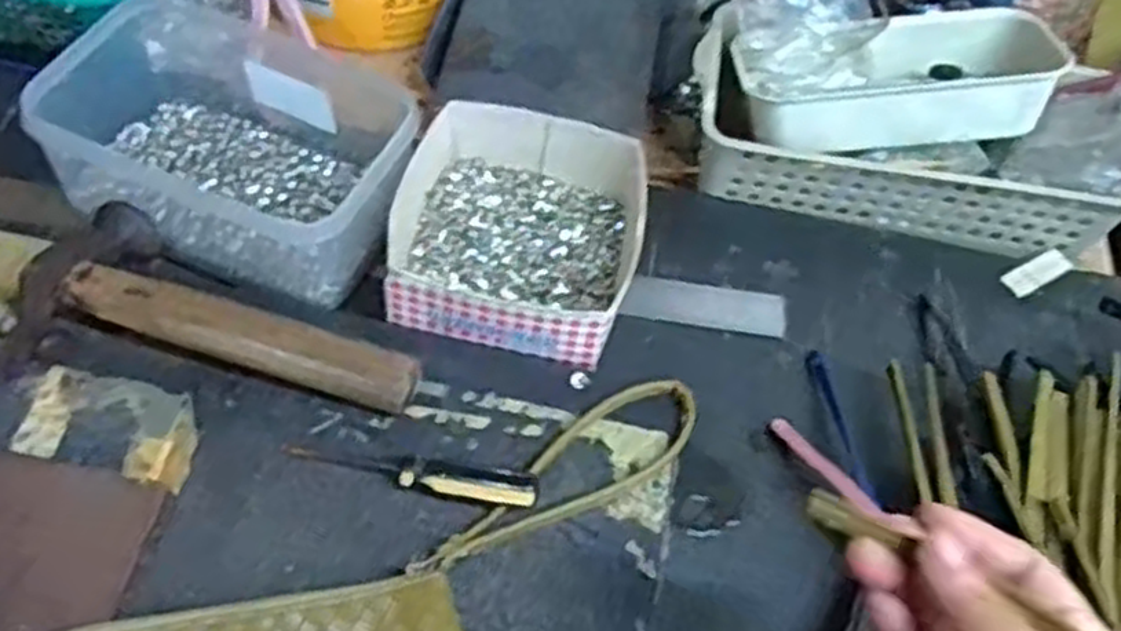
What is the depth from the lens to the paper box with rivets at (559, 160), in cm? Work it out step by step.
Edge pixels: (391, 202), (639, 259)
Physical size across the line of sight ≈ 14.8 cm
Size in pixels = √((639 - 391)² + (259 - 202)²) = 254 px
Focal length ≈ 1000 px
Depth = focal length · physical size / size in pixels = 1000 · 14.8 / 254 = 58.3 cm
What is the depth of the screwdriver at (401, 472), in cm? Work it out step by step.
Edge pixels: (284, 451), (537, 489)
Physical size across the line of sight ≈ 12.5 cm
Size in pixels = √((537 - 284)² + (489 - 451)²) = 256 px
Depth = focal length · physical size / size in pixels = 1000 · 12.5 / 256 = 48.8 cm
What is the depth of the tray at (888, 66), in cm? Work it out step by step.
Edge pixels: (740, 88), (1075, 60)
Physical size across the line of sight ≈ 21.2 cm
Size in pixels = √((1075 - 740)² + (88 - 60)²) = 336 px
Depth = focal length · physical size / size in pixels = 1000 · 21.2 / 336 = 63.1 cm
